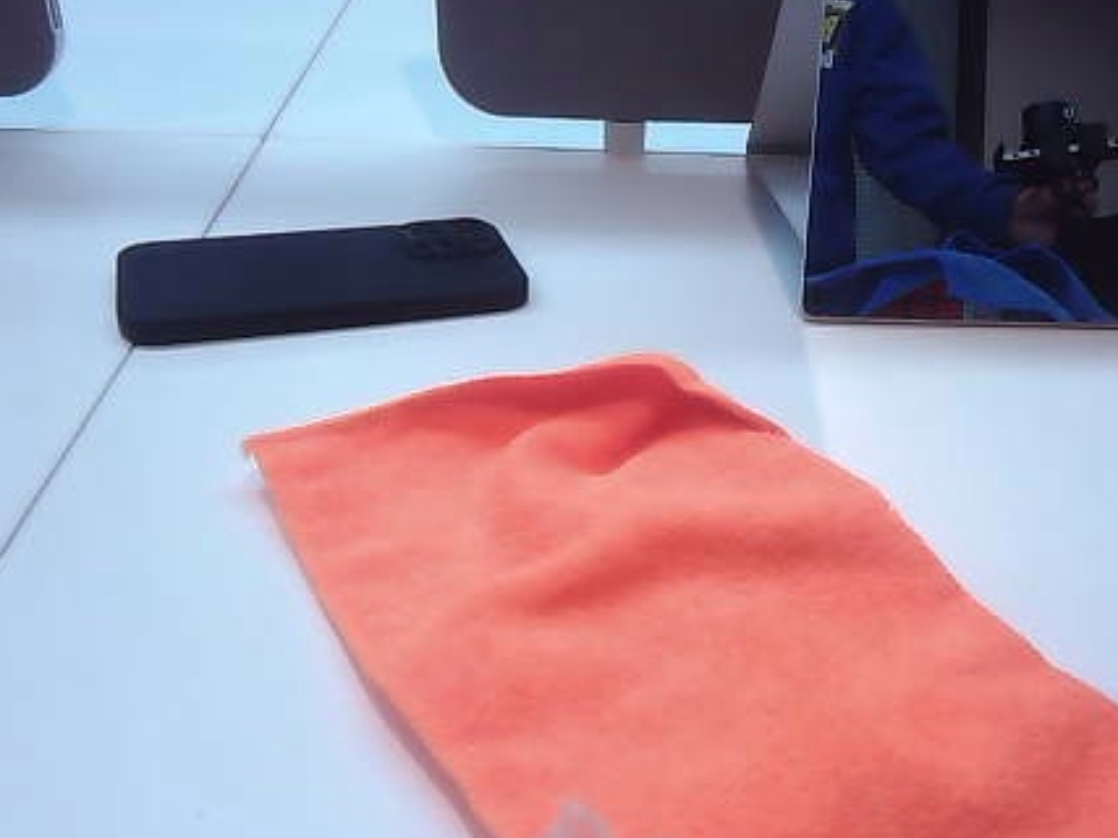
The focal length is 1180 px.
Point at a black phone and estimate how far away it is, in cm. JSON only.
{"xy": [325, 278], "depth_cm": 49.5}
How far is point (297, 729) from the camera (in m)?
0.29
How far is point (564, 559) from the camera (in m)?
0.33
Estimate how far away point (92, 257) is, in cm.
52.3
